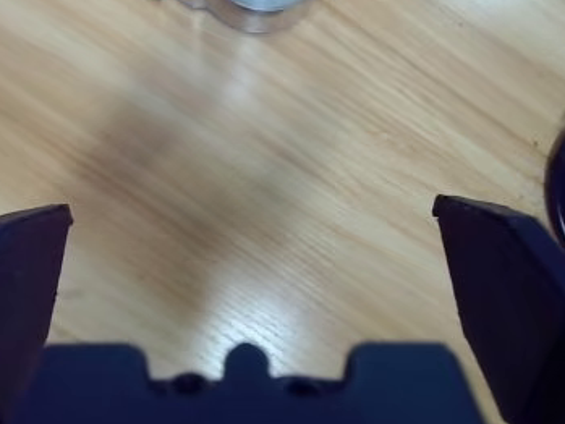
Prompt: Give me the depth of the spot at (287, 237). In millimetres, please. Tell me briefly.
Response: Looking through the camera, the spot at (287, 237) is about 256 mm away.

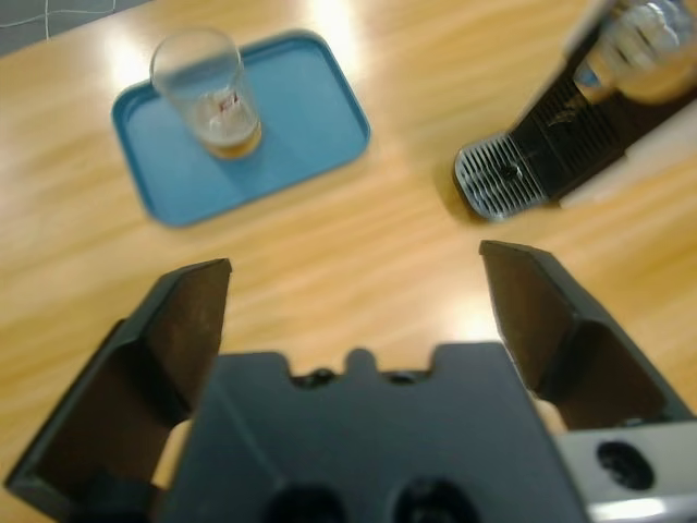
Prompt: Give me the depth of the spot at (313, 114). In millimetres, please. Tell me briefly.
Response: Looking through the camera, the spot at (313, 114) is about 346 mm away.

